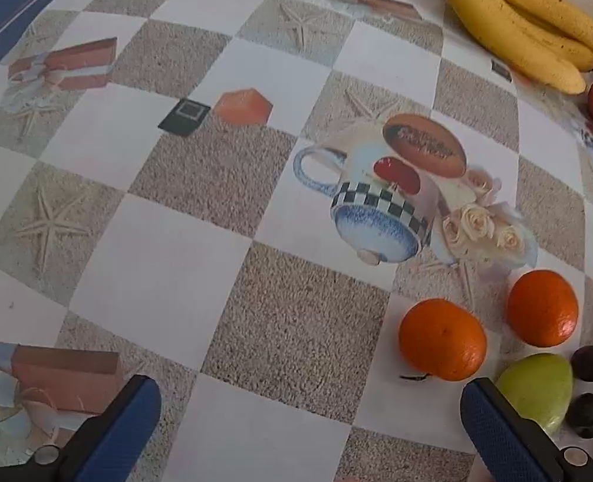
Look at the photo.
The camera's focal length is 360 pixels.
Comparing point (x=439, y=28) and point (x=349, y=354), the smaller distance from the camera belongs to point (x=349, y=354).
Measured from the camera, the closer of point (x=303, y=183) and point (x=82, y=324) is point (x=82, y=324).
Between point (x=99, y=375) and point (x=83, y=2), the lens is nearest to point (x=99, y=375).
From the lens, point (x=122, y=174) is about 164mm away.
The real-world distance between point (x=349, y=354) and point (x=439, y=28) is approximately 273mm.
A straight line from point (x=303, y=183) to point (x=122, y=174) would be 90mm long.
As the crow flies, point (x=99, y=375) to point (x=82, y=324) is 24mm.
